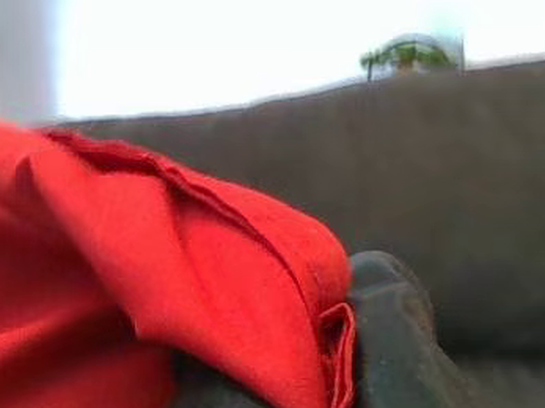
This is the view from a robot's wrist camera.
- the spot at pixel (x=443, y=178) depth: 45.0 cm
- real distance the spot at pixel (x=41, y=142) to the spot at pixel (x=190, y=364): 5.0 cm
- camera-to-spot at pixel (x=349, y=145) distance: 47.0 cm
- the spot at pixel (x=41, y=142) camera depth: 9.6 cm
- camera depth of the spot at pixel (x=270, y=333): 6.3 cm
